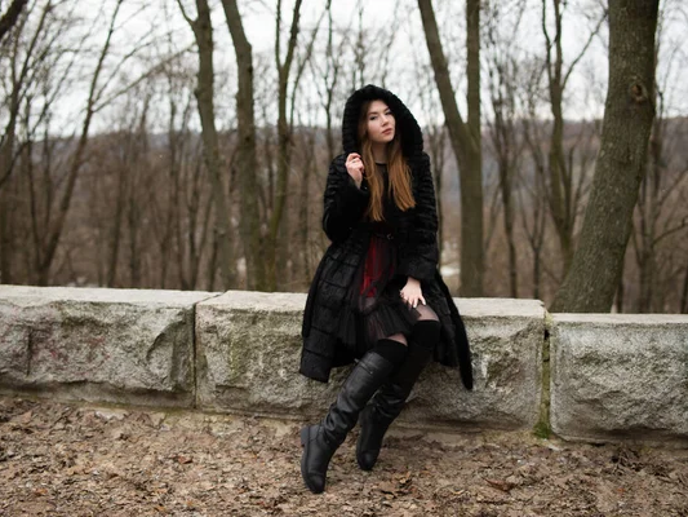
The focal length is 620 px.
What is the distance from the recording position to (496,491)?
2.65 metres

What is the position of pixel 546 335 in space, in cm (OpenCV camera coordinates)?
(100, 38, 305)

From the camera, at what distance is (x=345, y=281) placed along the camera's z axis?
2.80 m

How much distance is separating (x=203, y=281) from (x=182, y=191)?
5724mm

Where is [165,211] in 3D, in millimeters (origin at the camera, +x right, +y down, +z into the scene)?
(-6447, -1705, 22292)

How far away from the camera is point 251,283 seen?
342 inches

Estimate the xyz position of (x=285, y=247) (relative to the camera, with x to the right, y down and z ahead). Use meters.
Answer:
(-1.54, -0.29, 16.37)

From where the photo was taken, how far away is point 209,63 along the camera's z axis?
29.2 ft

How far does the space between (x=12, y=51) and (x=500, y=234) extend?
1969cm

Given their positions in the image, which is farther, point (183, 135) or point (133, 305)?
point (183, 135)

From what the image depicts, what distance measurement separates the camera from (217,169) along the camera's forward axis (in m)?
9.39

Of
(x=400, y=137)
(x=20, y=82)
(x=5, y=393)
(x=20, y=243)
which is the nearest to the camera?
(x=400, y=137)

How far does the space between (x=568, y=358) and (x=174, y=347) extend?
2005mm

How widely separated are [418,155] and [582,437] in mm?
1581

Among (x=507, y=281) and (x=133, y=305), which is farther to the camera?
(x=507, y=281)

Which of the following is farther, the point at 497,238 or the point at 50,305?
the point at 497,238

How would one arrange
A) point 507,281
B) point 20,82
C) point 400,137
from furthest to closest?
point 507,281, point 20,82, point 400,137

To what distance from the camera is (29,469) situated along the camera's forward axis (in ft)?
9.25

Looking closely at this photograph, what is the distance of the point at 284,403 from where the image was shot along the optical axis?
322 cm

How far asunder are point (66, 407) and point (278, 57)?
24.8 ft

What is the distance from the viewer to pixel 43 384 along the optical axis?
3.45 metres

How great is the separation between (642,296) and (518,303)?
1262 cm

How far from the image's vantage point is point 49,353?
11.2ft
